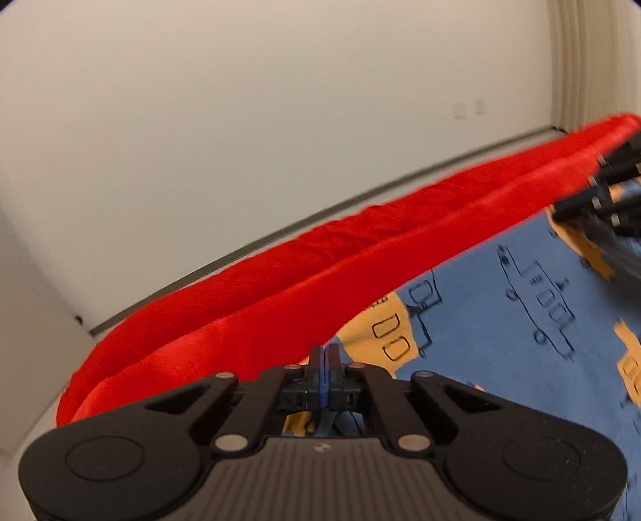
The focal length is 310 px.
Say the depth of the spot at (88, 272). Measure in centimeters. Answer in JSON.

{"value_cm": 95.8}

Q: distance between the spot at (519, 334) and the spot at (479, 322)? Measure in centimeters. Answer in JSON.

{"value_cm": 2.9}

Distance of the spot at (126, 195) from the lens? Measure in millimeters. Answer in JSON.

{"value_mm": 896}

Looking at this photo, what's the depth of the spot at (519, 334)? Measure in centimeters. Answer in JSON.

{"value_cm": 16.4}

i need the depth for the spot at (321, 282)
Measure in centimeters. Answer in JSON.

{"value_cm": 25.3}

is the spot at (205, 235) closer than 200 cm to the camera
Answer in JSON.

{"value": true}

